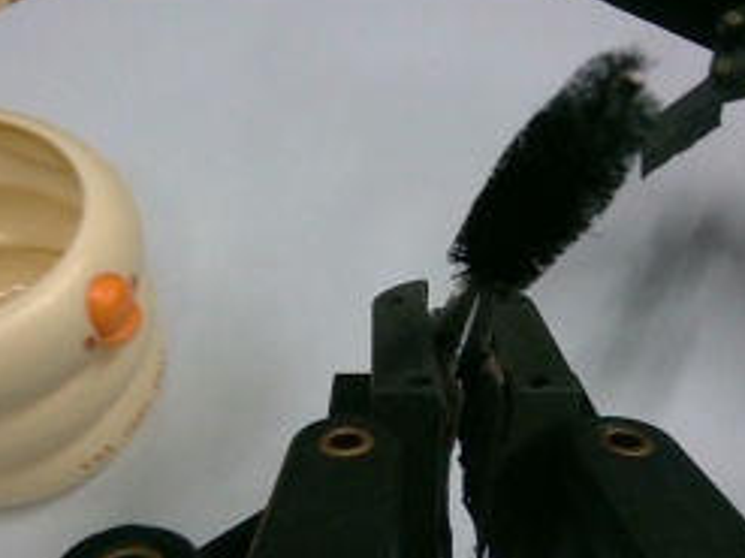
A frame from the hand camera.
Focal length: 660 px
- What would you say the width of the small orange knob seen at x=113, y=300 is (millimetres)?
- Around 15 mm.
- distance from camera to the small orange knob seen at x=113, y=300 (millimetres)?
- Around 175 mm.
